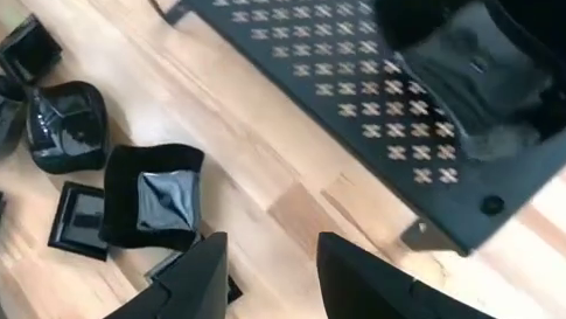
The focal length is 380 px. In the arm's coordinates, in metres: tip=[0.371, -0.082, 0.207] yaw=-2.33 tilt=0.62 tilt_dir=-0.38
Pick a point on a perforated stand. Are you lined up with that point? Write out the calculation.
Perforated stand: pixel (293, 16)
Going straight down, the gripper lands at: (320, 258)
Offset right in the image ≈ -0.002 m
Offset up in the image ≈ 0.122 m
Image right, in the arm's axes = (cos(yaw), sin(yaw)) = (cos(-2.33), sin(-2.33)) = (-0.688, -0.725)
Image up, in the arm's axes = (-sin(yaw), cos(yaw)) = (0.725, -0.688)
Move = offset right × image right + offset up × image up = -0.002 × (-0.688, -0.725) + 0.122 × (0.725, -0.688) = (0.090, -0.082) m
Target = tip + move = (0.371, -0.082) + (0.090, -0.082) = (0.461, -0.164) m
Distance to move = √(0.090² + (-0.082)²) = 0.122 m
Lined up (within 0.02 m)? 0.122 ≥ 0.02, so no
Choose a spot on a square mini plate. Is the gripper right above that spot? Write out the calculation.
Square mini plate: pixel (77, 222)
Going straight down, the gripper lands at: (320, 258)
Offset right in the image ≈ -0.217 m
Offset up in the image ≈ 0.031 m
Image right, in the arm's axes = (cos(yaw), sin(yaw)) = (cos(-2.33), sin(-2.33)) = (-0.688, -0.725)
Image up, in the arm's axes = (-sin(yaw), cos(yaw)) = (0.725, -0.688)
Move = offset right × image right + offset up × image up = -0.217 × (-0.688, -0.725) + 0.031 × (0.725, -0.688) = (0.172, 0.136) m
Target = tip + move = (0.371, -0.082) + (0.172, 0.136) = (0.543, 0.054) m
Distance to move = √(0.172² + 0.136²) = 0.219 m
Lined up (within 0.02 m)? 0.219 ≥ 0.02, so no
